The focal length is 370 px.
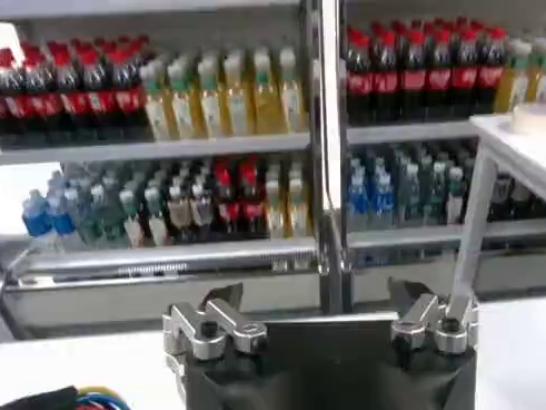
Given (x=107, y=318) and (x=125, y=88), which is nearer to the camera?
(x=125, y=88)

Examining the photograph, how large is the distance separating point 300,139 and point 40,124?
0.701 m

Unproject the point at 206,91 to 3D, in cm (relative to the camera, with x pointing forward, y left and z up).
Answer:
(99.2, 17.2, 29.5)

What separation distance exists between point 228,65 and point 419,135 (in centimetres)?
54.6

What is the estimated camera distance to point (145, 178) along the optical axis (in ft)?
4.018

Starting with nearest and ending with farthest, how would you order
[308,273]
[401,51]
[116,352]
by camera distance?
[116,352]
[401,51]
[308,273]

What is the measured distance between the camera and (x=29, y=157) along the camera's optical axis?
3.448 feet

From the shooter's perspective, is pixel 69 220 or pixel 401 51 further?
pixel 69 220

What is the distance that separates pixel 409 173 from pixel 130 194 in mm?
822

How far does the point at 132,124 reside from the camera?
3.446 ft

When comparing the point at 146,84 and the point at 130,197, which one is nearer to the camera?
the point at 146,84

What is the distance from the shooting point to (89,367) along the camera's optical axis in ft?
1.021

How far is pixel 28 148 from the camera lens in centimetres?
107.0

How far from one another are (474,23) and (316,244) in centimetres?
79.8

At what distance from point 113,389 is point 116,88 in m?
0.881

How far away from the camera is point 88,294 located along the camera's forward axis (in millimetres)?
1109

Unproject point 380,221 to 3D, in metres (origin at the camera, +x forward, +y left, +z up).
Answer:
(1.108, -0.334, -0.050)

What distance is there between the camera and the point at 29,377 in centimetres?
31.0

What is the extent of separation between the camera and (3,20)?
1.231 m

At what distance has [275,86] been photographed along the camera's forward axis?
979mm

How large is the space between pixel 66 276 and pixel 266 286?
1.995 feet

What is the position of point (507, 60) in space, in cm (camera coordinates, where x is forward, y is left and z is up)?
(92.8, -62.8, 38.6)

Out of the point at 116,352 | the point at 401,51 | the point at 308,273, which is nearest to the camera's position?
the point at 116,352
